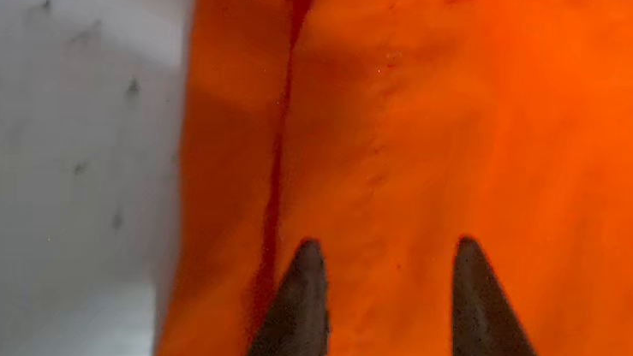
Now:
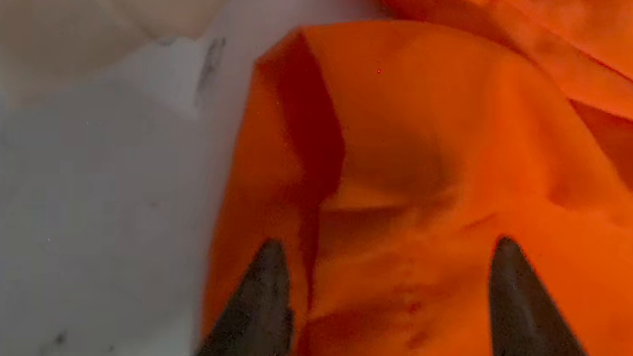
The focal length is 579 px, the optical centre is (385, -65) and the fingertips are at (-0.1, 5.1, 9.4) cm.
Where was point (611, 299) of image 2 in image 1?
[563, 91]
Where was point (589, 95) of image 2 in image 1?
out of view
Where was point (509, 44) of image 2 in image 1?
out of view
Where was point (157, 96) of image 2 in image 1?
out of view
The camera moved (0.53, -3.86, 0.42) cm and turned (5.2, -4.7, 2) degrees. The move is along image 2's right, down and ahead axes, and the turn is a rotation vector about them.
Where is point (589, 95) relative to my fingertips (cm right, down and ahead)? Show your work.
In image 1: out of view, so can't triangulate
Depth ≈ 13.4 cm
Right of the camera ≈ 4.7 cm
Down from the camera ≈ 3.5 cm
From the fingertips = (right, down, depth) - fingertips = (4.7, 3.5, 13.4) - (-0.1, 5.1, 9.4) = (4.8, -1.6, 4.0) cm
Between the fingers? no
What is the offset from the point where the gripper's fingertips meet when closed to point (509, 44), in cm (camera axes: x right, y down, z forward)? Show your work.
In image 1: out of view, so can't triangulate
Depth ≈ 12.8 cm
Right of the camera ≈ 2.7 cm
Down from the camera ≈ 2.2 cm
From the fingertips = (right, down, depth) - fingertips = (2.7, 2.2, 12.8) - (-0.1, 5.1, 9.4) = (2.8, -2.9, 3.4) cm
Between the fingers? no
